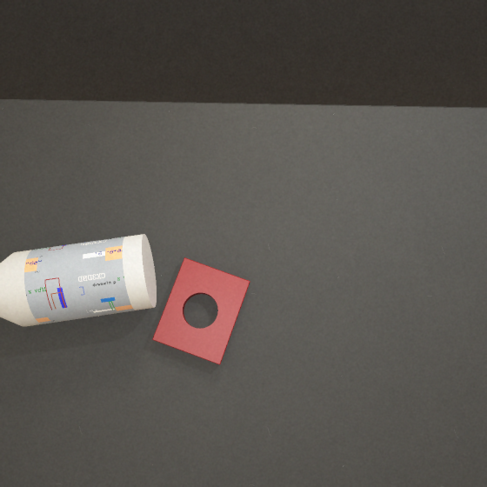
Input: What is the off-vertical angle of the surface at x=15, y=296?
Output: 70°
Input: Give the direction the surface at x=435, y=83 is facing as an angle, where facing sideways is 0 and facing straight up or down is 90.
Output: 0°
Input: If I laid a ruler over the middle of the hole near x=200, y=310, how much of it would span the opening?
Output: 3.0 centimeters
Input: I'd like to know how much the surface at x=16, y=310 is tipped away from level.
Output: 40°
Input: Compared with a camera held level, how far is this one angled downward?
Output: 78°
